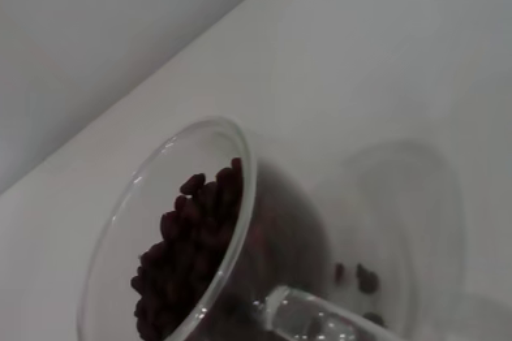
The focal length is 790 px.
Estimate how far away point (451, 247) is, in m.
0.249
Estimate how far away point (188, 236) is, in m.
0.262
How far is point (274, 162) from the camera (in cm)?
35.2
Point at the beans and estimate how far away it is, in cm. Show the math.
Position in the image: (190, 249)
Opposite edges: (140, 336), (235, 158)
Size in pixels = √((235 − 140)² + (336 − 158)²) = 202 px
Real size ≈ 6.6 cm
Depth = focal length × real size ÷ size in pixels = 790 × 6.6 ÷ 202 = 25.8 cm
